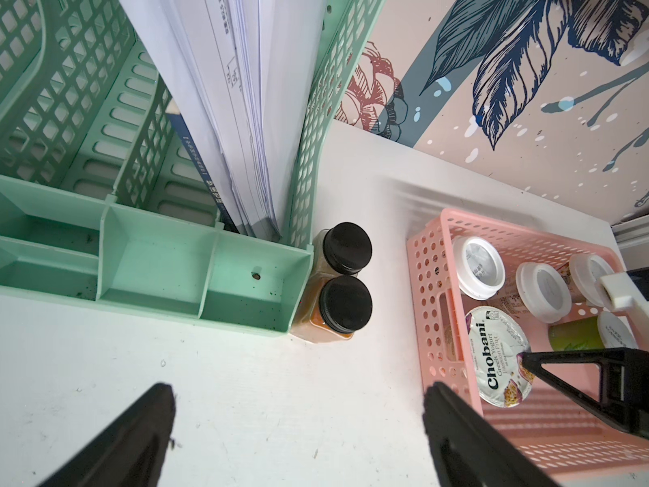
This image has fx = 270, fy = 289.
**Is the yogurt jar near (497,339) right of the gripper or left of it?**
right

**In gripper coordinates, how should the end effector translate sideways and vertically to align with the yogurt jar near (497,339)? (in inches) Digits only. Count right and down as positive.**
[8.5, 5.5]

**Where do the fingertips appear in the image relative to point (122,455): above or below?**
above

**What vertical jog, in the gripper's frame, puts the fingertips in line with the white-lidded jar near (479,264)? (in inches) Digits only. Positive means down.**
3.4

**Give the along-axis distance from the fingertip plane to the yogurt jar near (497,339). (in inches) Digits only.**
6.2

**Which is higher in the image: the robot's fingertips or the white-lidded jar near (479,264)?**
the white-lidded jar near (479,264)

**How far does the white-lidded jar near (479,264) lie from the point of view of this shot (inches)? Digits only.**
12.9

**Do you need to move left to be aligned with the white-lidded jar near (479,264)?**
no

